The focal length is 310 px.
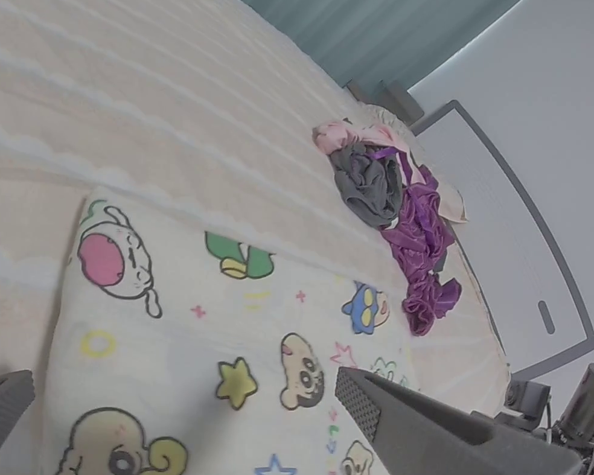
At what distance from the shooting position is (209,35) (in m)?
0.45

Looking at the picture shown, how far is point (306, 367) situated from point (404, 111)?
2.08 m

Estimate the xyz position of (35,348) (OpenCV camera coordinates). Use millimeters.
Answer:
(-101, 49, 93)

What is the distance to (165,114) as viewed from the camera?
0.24 metres

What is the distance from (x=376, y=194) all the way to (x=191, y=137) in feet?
1.18

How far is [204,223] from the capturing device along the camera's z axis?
21.6 cm

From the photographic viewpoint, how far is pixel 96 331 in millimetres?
96

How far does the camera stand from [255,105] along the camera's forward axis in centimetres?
42.0

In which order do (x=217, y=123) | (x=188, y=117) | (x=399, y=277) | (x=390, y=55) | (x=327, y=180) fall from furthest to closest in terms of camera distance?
(x=390, y=55), (x=399, y=277), (x=327, y=180), (x=217, y=123), (x=188, y=117)

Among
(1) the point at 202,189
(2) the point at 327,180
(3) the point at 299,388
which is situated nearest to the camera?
(3) the point at 299,388

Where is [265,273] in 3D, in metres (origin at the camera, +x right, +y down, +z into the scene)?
(-0.018, 0.021, 0.183)

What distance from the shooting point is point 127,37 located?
0.26 metres

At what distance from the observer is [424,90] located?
1.97 m

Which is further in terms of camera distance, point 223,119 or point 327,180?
point 327,180

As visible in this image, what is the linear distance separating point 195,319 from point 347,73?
2.02 meters

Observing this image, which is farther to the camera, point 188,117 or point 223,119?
point 223,119

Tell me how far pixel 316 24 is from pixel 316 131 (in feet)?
4.19

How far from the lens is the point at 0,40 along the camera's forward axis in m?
0.13

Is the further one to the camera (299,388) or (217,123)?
(217,123)

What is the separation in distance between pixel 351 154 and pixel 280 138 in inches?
6.64

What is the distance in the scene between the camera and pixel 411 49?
180.4 cm

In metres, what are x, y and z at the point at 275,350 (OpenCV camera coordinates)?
(-0.009, 0.058, 0.160)

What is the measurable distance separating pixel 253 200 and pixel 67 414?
0.761ft
